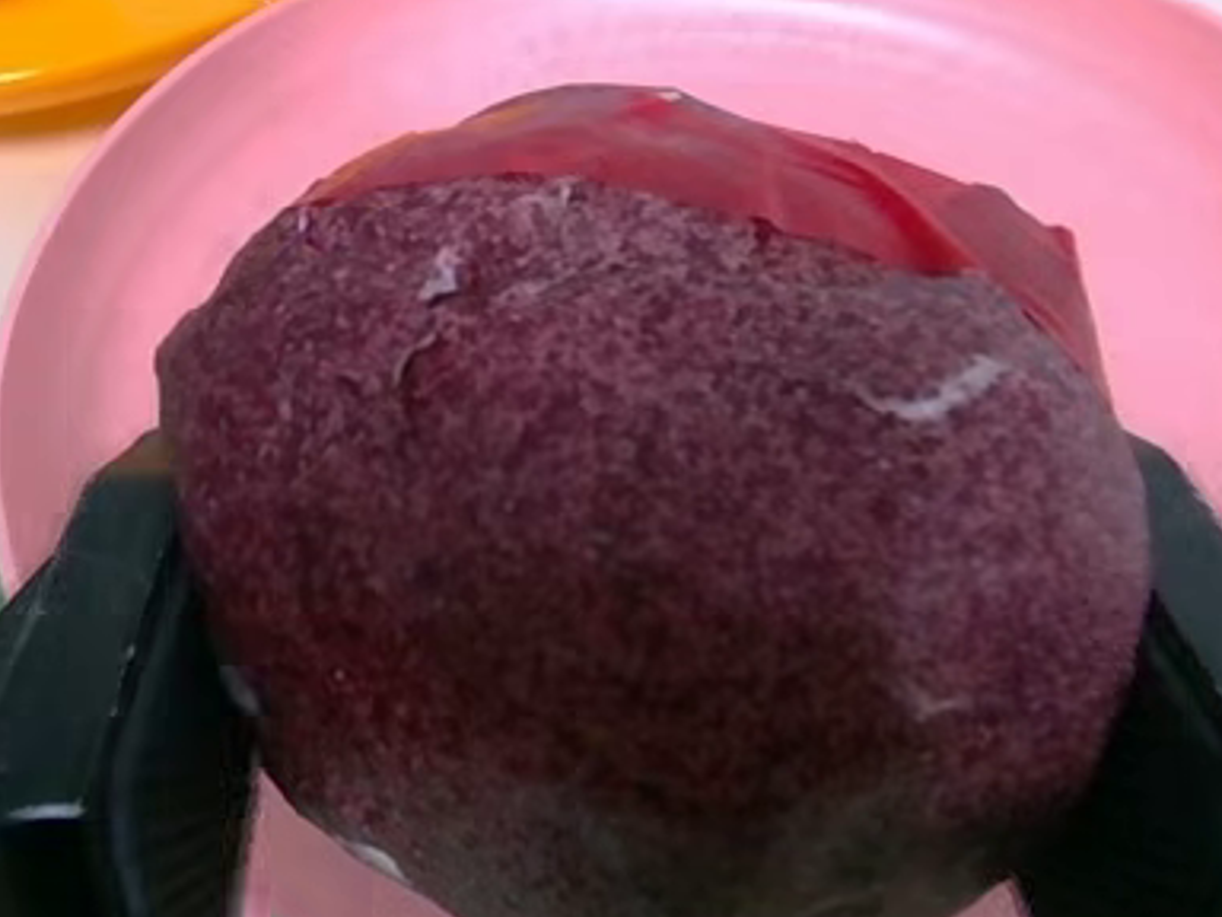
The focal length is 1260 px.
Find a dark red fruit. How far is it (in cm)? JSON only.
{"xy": [669, 558], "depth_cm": 5.8}
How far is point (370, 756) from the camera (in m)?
0.067
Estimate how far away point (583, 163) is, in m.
0.067
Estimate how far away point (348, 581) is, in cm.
6.4
